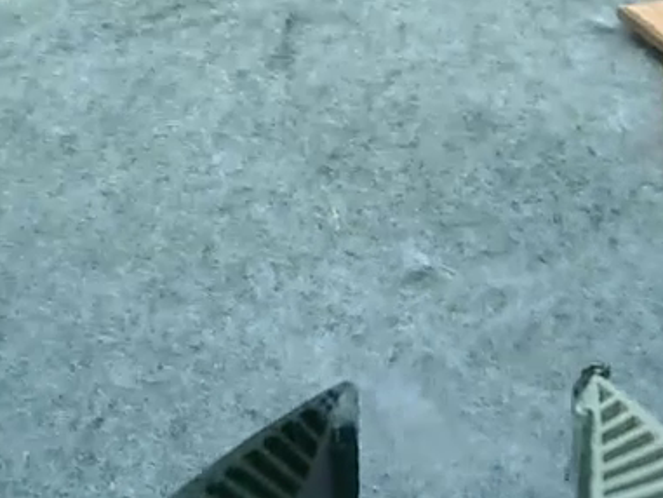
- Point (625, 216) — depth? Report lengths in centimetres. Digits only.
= 20.2
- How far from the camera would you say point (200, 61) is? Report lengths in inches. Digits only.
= 10.1
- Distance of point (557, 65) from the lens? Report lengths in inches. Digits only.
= 8.4
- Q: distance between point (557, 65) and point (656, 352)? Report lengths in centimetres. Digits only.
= 8.2
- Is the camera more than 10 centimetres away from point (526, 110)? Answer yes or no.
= yes
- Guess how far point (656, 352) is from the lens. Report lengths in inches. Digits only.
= 7.7
